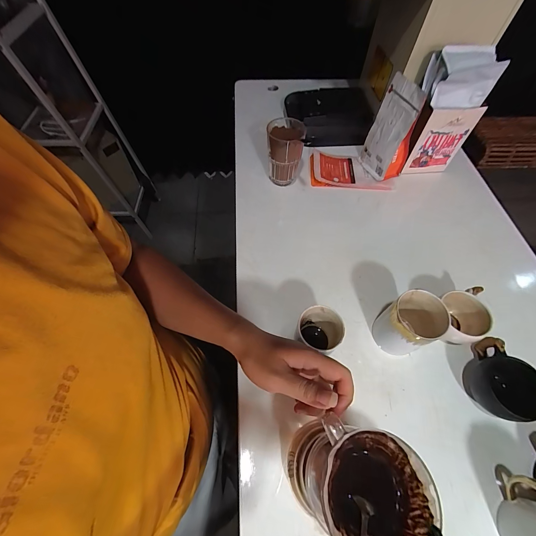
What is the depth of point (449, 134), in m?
0.577
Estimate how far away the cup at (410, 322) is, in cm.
40.9
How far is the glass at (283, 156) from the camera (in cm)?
58.7
